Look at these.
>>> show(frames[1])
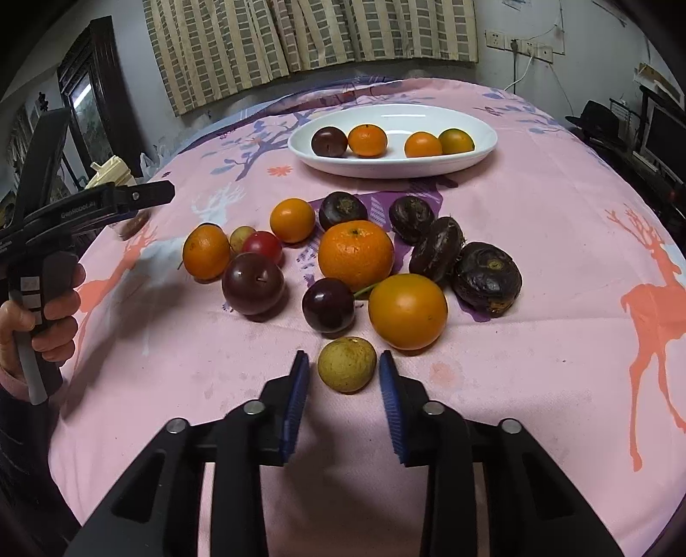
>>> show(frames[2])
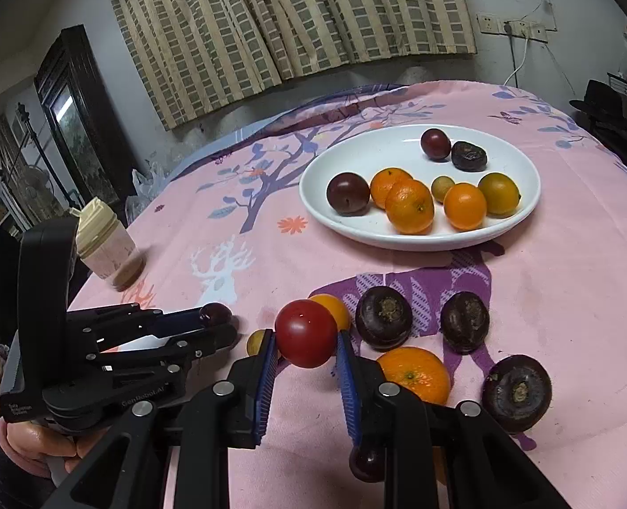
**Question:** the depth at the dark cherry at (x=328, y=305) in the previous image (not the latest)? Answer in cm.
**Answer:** The dark cherry at (x=328, y=305) in the previous image (not the latest) lies at roughly 12.9cm from the camera.

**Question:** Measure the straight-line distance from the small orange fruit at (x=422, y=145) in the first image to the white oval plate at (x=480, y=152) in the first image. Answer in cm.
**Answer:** Straight-line distance, the small orange fruit at (x=422, y=145) in the first image to the white oval plate at (x=480, y=152) in the first image: 5.6cm.

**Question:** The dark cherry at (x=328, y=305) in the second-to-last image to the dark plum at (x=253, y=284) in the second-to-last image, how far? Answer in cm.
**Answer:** From the dark cherry at (x=328, y=305) in the second-to-last image to the dark plum at (x=253, y=284) in the second-to-last image it is 4.7cm.

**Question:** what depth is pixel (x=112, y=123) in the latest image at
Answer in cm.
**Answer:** Pixel (x=112, y=123) in the latest image sits 114.4cm from the camera.

